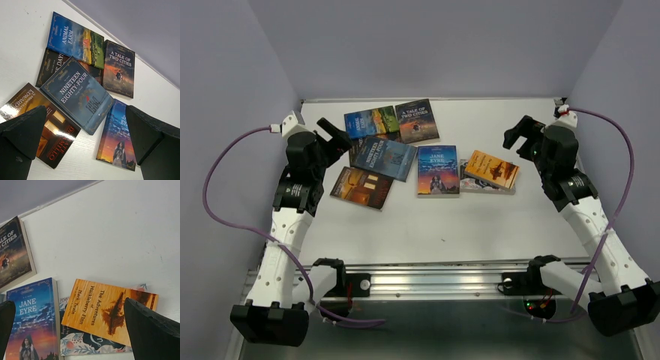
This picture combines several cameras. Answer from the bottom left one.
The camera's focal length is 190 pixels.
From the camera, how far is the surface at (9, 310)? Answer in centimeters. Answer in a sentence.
The camera is separated from the surface at (9, 310) by 13.3 centimeters.

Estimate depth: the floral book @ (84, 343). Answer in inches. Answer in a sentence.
The distance from the camera to the floral book @ (84, 343) is 15.1 inches.

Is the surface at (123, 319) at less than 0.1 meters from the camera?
No.

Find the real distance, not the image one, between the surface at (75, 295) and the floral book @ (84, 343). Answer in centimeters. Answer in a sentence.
The distance separating the surface at (75, 295) and the floral book @ (84, 343) is roughly 10.3 centimeters.

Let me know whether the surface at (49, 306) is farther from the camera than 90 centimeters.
No.

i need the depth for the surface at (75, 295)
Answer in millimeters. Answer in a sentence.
The depth of the surface at (75, 295) is 409 millimeters.

